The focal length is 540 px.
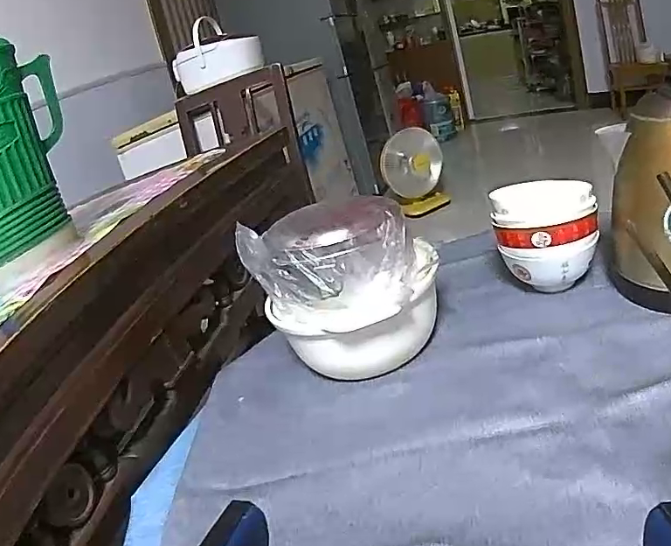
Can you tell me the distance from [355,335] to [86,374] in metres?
0.256

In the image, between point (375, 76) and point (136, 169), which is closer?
point (136, 169)

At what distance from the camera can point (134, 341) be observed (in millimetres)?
530

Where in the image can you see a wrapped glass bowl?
(357, 297)

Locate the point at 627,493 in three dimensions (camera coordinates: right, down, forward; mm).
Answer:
(193, 145, 298)

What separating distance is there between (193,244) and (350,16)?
281.7cm

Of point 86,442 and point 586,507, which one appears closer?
point 586,507

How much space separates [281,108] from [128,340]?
46.24 inches

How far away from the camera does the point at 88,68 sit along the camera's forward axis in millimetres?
1832

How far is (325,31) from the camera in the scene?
8.744 feet

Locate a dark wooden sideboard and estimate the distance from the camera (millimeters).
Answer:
(43,394), 409 millimeters

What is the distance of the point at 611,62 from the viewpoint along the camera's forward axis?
12.481 feet

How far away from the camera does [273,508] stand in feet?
1.308

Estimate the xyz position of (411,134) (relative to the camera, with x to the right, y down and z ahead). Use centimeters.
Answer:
(35.0, -68.4, 255.9)

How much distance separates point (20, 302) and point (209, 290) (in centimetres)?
26.6

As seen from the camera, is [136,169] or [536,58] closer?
[136,169]

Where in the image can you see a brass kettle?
[645,186]

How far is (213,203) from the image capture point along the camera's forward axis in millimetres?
712

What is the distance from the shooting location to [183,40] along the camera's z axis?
249.9 cm

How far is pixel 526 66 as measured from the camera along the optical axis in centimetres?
445.3
